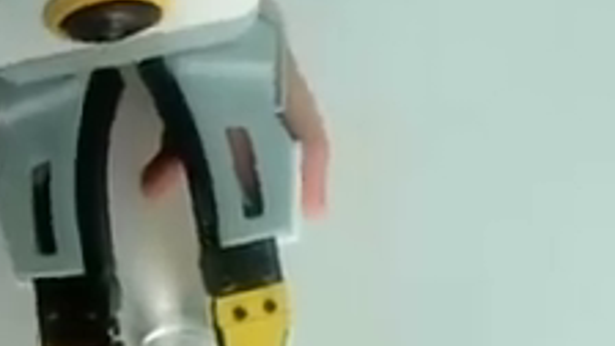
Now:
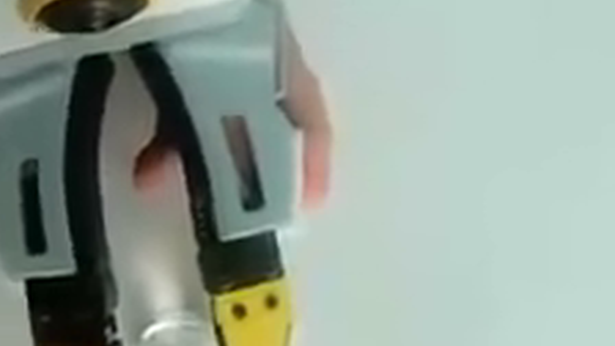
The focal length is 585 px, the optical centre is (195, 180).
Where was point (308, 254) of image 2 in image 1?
[307, 260]
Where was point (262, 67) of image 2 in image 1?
[263, 82]
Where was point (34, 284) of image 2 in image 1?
[43, 283]
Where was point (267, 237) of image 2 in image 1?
[267, 243]
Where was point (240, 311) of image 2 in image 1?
[240, 314]
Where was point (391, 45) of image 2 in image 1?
[387, 61]
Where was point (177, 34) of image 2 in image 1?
[184, 49]
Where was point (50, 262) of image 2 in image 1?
[60, 262]
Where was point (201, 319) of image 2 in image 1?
[201, 324]
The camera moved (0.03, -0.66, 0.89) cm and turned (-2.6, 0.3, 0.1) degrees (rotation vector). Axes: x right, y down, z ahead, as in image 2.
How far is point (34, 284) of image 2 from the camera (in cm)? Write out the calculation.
Same point in image 1: (43, 283)
Lens distortion: too large to triangulate
Depth ≈ 15.3 cm
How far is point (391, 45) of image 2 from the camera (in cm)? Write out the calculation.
Same point in image 1: (387, 61)
Lens distortion: too large to triangulate
Depth ≈ 22.6 cm
